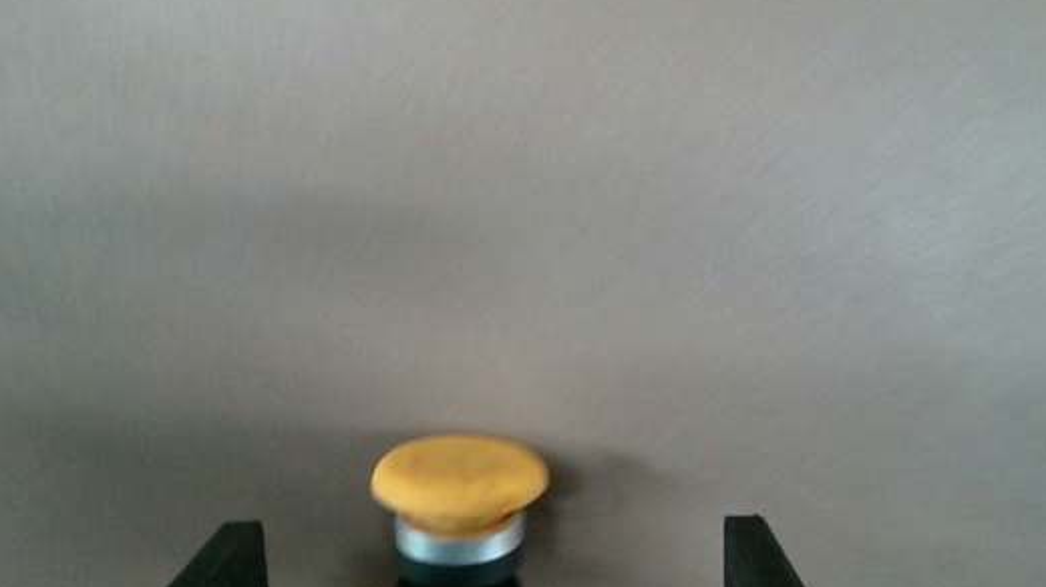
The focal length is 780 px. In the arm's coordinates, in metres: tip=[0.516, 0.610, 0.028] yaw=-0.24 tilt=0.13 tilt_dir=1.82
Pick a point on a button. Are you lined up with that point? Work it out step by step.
Button: at (459, 567)
Going straight down, the gripper lands at: (499, 520)
Offset right in the image: about -0.009 m
Offset up in the image: about -0.009 m
Image right, in the arm's axes = (cos(yaw), sin(yaw)) = (cos(-0.24), sin(-0.24)) = (0.971, -0.238)
Image up, in the arm's axes = (-sin(yaw), cos(yaw)) = (0.238, 0.971)
Move = offset right * image right + offset up * image up = -0.009 * (0.971, -0.238) + (-0.009) * (0.238, 0.971) = (-0.011, -0.007) m
New position = tip + move = (0.516, 0.610) + (-0.011, -0.007) = (0.505, 0.603) m
Length of the move = sqrt((-0.011)^2 + (-0.007)^2) = 0.013 m
Lined up (within 0.02 m)? 0.013 < 0.02, so yes
